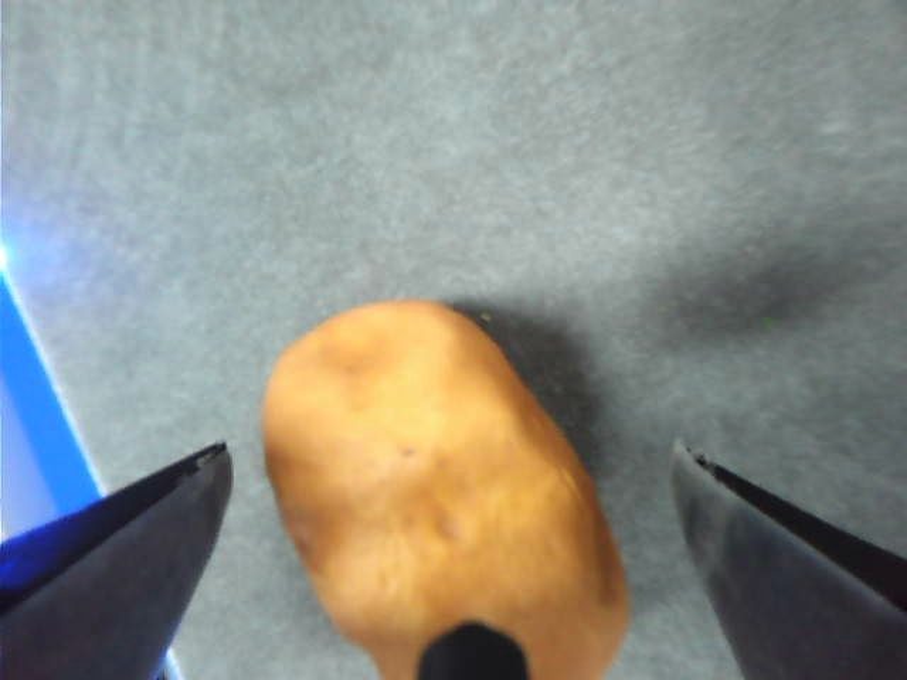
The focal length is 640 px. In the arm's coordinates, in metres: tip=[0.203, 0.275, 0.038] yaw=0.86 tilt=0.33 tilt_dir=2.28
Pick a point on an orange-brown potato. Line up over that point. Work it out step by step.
Orange-brown potato: at (440, 502)
Where the gripper would land: (464, 461)
Offset right in the image ≈ -0.006 m
Offset up in the image ≈ 0.000 m
Image right, in the arm's axes = (cos(yaw), sin(yaw)) = (cos(0.86), sin(0.86)) = (0.652, 0.758)
Image up, in the arm's axes = (-sin(yaw), cos(yaw)) = (-0.758, 0.652)
Move = offset right × image right + offset up × image up = -0.006 × (0.652, 0.758) + 0.000 × (-0.758, 0.652) = (-0.004, -0.005) m
New position = tip + move = (0.203, 0.275) + (-0.004, -0.005) = (0.199, 0.270) m
Length of the move = √((-0.004)² + (-0.005)²) = 0.006 m
Already lined up (within 0.02 m)? 0.006 < 0.02, so yes
